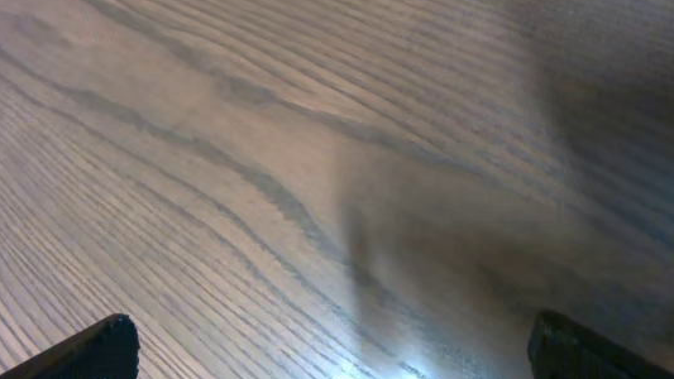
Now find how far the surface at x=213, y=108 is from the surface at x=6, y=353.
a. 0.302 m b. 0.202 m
b.
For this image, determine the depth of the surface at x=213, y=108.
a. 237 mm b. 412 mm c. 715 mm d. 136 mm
a.
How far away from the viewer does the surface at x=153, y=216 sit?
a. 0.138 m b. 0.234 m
b.
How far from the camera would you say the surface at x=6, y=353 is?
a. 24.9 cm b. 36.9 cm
a.
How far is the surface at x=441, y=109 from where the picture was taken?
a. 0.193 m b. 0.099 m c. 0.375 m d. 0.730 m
a.
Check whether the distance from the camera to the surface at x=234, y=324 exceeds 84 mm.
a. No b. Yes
b.
